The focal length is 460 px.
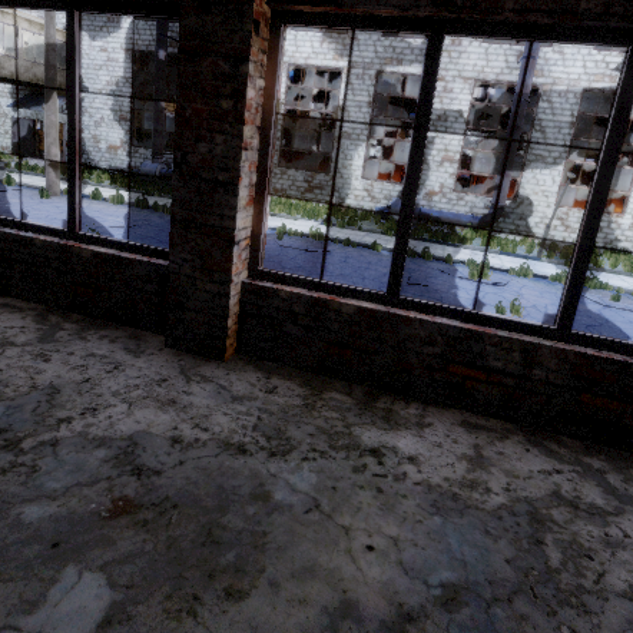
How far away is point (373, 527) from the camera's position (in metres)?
2.59

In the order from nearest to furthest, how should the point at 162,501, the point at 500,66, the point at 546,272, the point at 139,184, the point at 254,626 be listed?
the point at 254,626
the point at 162,501
the point at 546,272
the point at 500,66
the point at 139,184

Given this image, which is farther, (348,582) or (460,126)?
(460,126)

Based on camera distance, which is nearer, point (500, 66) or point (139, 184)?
point (500, 66)

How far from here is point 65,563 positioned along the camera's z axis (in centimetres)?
218

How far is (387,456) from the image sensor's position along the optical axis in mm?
3164

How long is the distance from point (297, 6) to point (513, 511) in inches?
145

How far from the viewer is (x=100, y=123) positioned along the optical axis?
25.2 metres

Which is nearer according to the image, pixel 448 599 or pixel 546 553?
pixel 448 599

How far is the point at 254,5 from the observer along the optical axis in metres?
3.05

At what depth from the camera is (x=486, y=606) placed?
7.40 ft

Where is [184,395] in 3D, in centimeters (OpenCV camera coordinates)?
(-98, 56, 352)

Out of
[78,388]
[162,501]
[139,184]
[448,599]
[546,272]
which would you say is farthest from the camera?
[139,184]

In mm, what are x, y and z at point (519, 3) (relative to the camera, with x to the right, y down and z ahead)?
(1342, -2073, 2784)

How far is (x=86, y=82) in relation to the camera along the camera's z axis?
2468 centimetres

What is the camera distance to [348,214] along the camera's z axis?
21774 mm

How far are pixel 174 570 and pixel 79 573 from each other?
15.6 inches

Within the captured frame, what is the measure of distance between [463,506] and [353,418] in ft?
3.18

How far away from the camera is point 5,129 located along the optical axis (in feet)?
89.1

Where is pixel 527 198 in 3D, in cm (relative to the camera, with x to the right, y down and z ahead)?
(974, -553, 2052)

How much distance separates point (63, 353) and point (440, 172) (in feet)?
66.9

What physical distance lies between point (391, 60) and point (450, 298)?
14.7 m

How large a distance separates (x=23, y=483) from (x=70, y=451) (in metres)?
0.29
